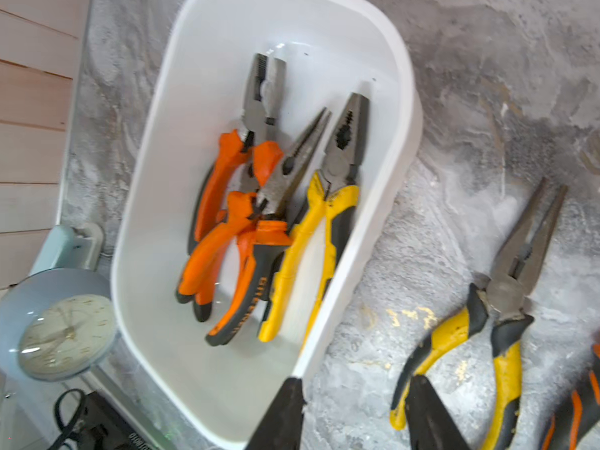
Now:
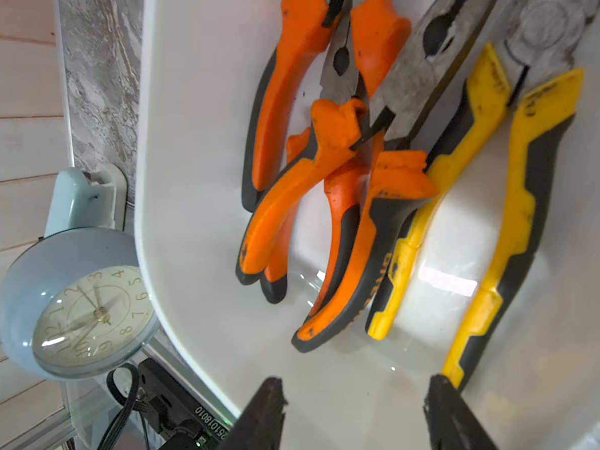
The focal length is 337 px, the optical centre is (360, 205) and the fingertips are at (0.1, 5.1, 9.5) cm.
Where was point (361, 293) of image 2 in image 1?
[247, 301]
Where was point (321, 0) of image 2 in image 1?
[239, 140]
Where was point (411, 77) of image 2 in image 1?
[276, 183]
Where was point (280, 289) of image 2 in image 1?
[207, 311]
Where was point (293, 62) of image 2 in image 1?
[224, 169]
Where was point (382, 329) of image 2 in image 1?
[267, 334]
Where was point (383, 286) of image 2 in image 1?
[268, 304]
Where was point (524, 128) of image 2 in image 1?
[329, 212]
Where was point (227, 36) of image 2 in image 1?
[188, 154]
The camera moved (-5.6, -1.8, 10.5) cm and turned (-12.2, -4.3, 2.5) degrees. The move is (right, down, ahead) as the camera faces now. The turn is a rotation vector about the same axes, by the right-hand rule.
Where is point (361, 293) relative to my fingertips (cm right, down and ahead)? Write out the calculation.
Same point in image 1: (247, 301)
Lens distortion: small
Without the rotation = (247, 301) rotated by (12.2, 4.3, -2.5) degrees = (281, 230)
Disparity in x = 281 − 361 = -80 px
Pixels from centre = 281 − 360 = -79 px
Depth = (focal length × move right − pixels from centre × move ahead) ÷ disparity = (337 × (-5.6) − (-79) × 10.5) ÷ (-80) = (-1887.2 − (-829.5)) ÷ (-80) = -1057.7 ÷ (-80) = 13.2 cm
Right of the camera ≈ 0.0 cm
Down from the camera ≈ 3.2 cm
Offset = (right, down, depth) − fingertips = (0.0, 3.2, 13.2) − (0.1, 5.1, 9.5) = (-0.1, -1.9, 3.7) cm
Between the fingers? no
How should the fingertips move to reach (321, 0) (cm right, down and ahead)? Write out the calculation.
Same point in image 1: (239, 140)
Lens distortion: small
Without the rotation = (239, 140) rotated by (12.2, 4.3, -2.5) degrees = (256, 69)
Disparity in y = 69 − 0 = 69 px
Pixels from centre = 69 − 205 = -136 px
Depth = (focal length × move down − pixels from centre × move ahead) ÷ disparity = (337 × (-1.8) − (-136) × 10.5) ÷ 69 = (-606.6 − (-1428)) ÷ 69 = 821.4 ÷ 69 = 11.9 cm
Right of the camera ≈ -1.4 cm
Down from the camera ≈ -6.8 cm
Offset = (right, down, depth) − fingertips = (-1.4, -6.8, 11.9) − (0.1, 5.1, 9.5) = (-1.5, -11.9, 2.4) cm
Between the fingers? no
